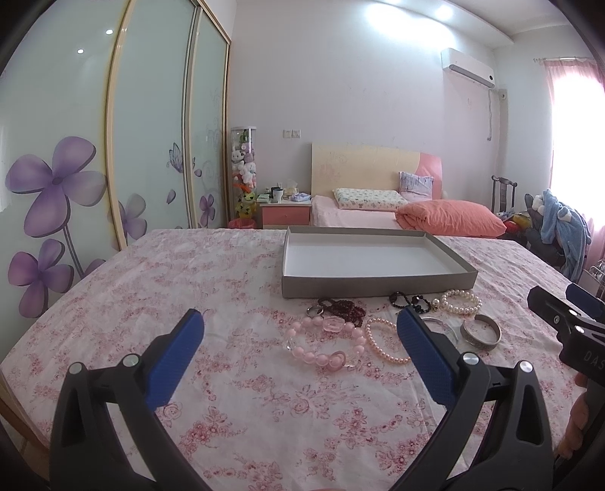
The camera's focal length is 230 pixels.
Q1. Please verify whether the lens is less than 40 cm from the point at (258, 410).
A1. yes

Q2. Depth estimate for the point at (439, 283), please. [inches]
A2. 12 in

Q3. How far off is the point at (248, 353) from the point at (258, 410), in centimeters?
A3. 7 cm

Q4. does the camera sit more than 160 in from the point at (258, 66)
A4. no

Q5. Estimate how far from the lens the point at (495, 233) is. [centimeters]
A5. 115 cm

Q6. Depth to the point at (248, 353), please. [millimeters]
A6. 219 mm

